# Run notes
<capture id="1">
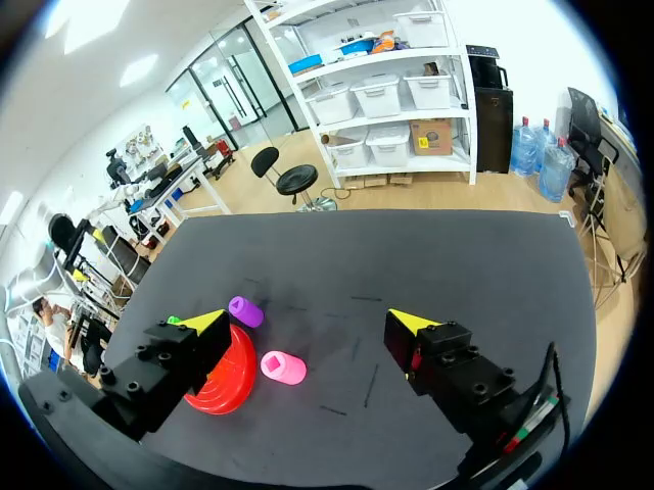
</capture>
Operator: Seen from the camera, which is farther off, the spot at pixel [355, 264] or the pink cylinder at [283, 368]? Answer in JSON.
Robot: {"answer": "spot at pixel [355, 264]"}
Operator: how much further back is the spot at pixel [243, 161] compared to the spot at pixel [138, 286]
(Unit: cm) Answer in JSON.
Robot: {"answer_cm": 286.6}
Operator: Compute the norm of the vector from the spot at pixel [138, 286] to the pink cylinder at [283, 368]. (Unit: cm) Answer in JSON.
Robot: {"answer_cm": 73.6}
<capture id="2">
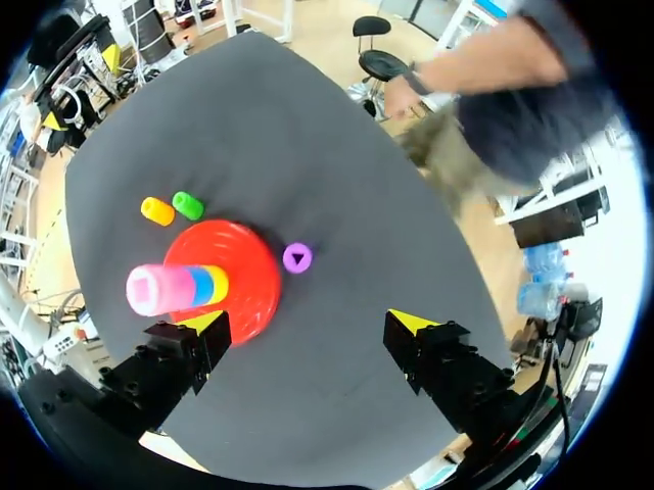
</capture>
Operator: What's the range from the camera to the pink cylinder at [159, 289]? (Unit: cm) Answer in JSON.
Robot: {"answer_cm": 11.5}
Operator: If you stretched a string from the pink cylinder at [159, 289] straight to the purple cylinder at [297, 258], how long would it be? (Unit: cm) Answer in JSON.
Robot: {"answer_cm": 15.6}
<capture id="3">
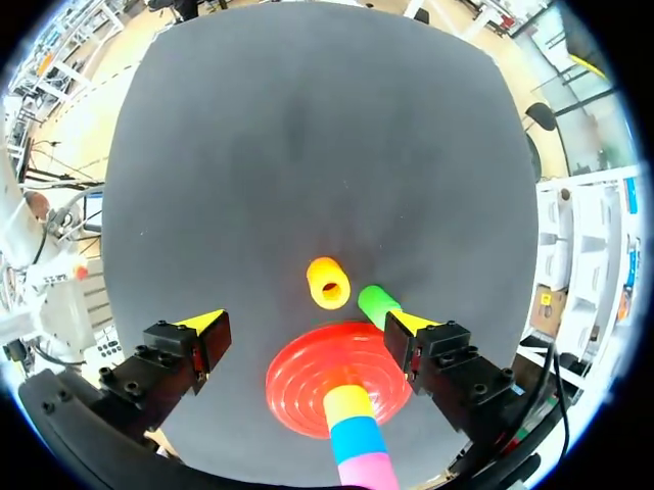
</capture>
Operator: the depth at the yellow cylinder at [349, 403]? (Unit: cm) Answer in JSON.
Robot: {"answer_cm": 15.4}
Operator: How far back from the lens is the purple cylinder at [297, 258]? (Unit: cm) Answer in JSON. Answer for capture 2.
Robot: {"answer_cm": 24.4}
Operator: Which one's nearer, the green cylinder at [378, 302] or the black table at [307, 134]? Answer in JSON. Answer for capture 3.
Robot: {"answer": "green cylinder"}
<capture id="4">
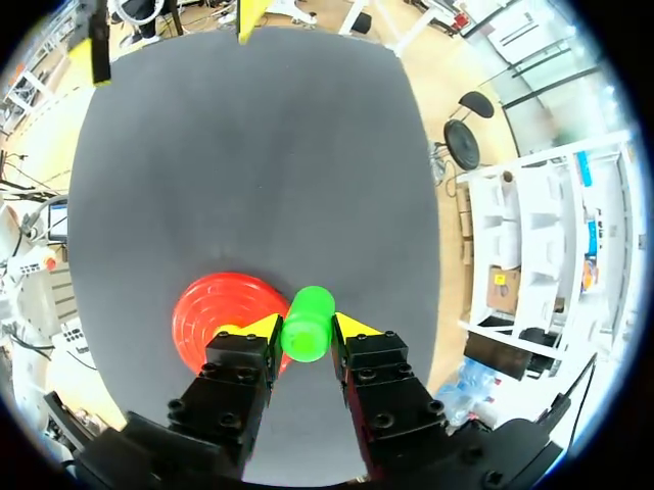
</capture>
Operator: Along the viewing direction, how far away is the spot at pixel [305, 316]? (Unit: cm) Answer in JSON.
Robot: {"answer_cm": 9.1}
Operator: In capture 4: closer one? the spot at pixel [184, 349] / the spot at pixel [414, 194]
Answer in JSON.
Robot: {"answer": "spot at pixel [184, 349]"}
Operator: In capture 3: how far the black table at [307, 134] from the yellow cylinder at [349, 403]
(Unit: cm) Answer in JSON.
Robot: {"answer_cm": 25.9}
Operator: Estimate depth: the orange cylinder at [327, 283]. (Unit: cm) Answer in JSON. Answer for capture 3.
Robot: {"answer_cm": 14.5}
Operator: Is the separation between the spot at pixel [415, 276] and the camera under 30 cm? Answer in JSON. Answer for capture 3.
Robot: {"answer": true}
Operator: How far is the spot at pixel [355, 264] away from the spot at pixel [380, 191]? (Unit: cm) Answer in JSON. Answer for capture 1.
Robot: {"answer_cm": 136.0}
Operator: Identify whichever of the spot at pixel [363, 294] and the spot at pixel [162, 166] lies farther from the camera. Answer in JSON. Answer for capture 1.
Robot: {"answer": "spot at pixel [162, 166]"}
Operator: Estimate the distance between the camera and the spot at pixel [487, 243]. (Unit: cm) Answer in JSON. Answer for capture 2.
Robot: {"answer_cm": 112.3}
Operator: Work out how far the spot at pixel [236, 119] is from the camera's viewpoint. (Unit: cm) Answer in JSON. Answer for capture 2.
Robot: {"answer_cm": 31.9}
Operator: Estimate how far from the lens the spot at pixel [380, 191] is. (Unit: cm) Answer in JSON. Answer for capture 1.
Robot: {"answer_cm": 156.2}
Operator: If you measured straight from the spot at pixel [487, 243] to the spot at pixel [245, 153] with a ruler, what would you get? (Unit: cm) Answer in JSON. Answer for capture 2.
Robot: {"answer_cm": 153.4}
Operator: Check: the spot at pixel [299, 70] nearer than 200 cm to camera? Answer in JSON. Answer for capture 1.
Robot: {"answer": true}
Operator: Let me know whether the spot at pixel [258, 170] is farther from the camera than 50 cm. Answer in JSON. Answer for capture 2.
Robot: {"answer": false}
